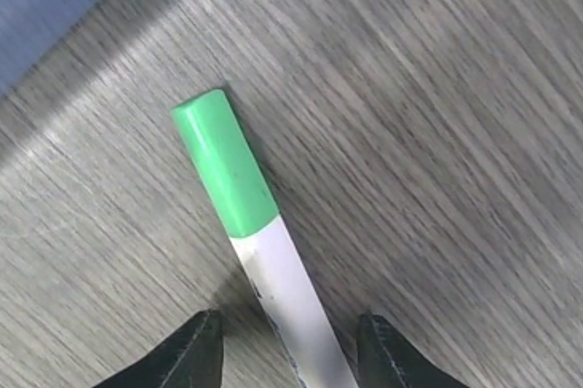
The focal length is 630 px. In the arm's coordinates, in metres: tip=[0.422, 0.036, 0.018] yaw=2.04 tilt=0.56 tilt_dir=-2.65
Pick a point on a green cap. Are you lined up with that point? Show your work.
Green cap: pixel (211, 133)
Where the gripper would land: (286, 326)
Offset right in the picture ≈ -0.014 m
Offset up in the picture ≈ 0.047 m
Picture right, in the arm's axes = (cos(yaw), sin(yaw)) = (cos(2.04), sin(2.04)) = (-0.452, 0.892)
Picture up, in the arm's axes = (-sin(yaw), cos(yaw)) = (-0.892, -0.452)
Move = offset right · picture right + offset up · picture up = -0.014 · (-0.452, 0.892) + 0.047 · (-0.892, -0.452) = (-0.036, -0.034) m
New position = tip + move = (0.422, 0.036) + (-0.036, -0.034) = (0.386, 0.002) m
Distance to move = √((-0.036)² + (-0.034)²) = 0.050 m
Lined up (within 0.02 m)? 0.050 ≥ 0.02, so no
